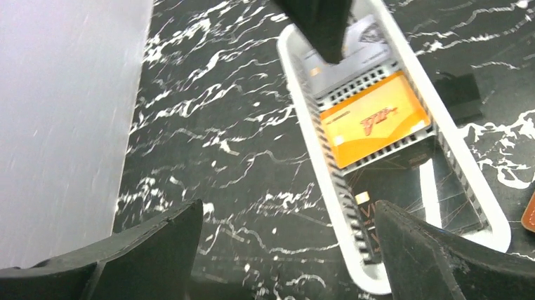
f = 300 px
Would turning the camera left reduce the error in centring the white basket near (368,273)?
Options: no | yes
no
If you faced the camera, which of your ears, right or left, would be nearer to the orange card near (379,116)?
Options: right | left
left
Were the whitish VIP card near (366,50) exchanged with an item placed at the very middle of the picture, in which direction, right or left, would the whitish VIP card near (366,50) be carried?
Options: right | left
left
